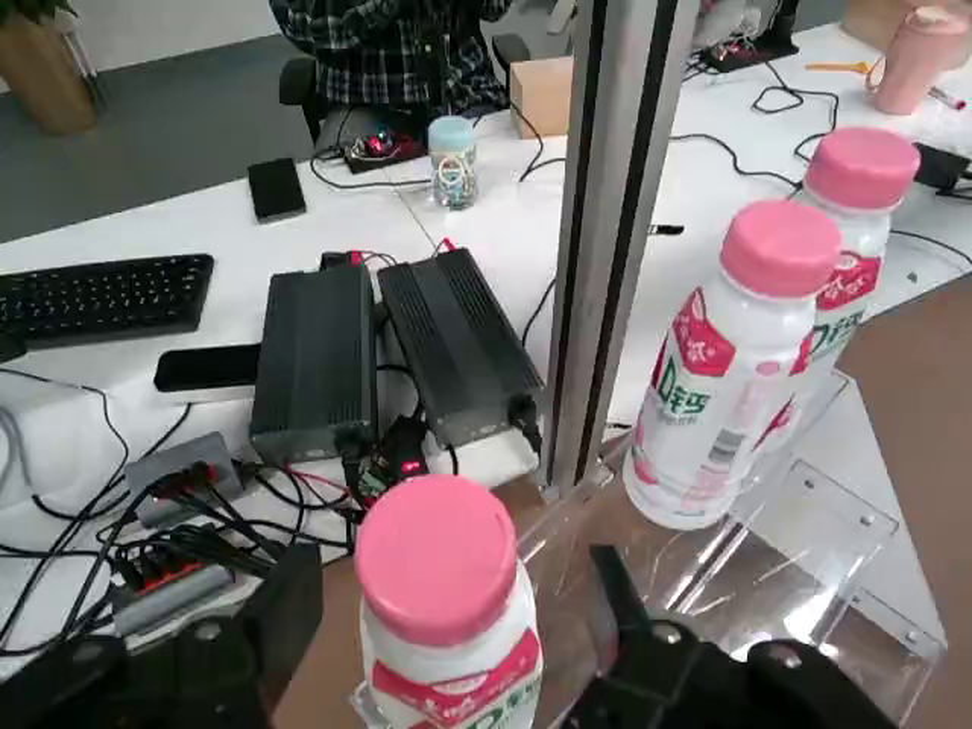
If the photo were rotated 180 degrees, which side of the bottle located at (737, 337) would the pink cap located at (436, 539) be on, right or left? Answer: right
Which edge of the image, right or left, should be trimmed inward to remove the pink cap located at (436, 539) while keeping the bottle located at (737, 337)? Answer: left
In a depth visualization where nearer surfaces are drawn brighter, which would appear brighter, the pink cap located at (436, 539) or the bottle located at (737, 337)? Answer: the pink cap
